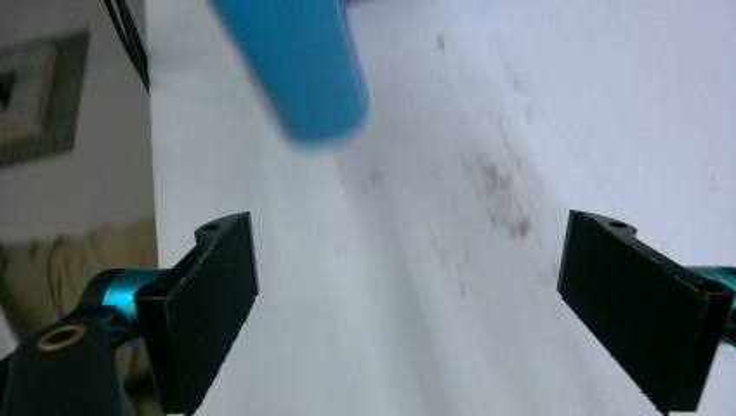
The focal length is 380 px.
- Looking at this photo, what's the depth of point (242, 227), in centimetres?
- Looks like 9.9 centimetres.
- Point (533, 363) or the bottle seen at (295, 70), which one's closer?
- The bottle seen at (295, 70), I think.
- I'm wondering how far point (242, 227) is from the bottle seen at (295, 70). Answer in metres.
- My estimate is 0.055 metres.
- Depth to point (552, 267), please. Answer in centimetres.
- Somewhere near 22.9 centimetres.
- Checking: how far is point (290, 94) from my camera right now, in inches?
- Point (290, 94) sits about 5.0 inches away.
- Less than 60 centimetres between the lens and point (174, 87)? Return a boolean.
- true
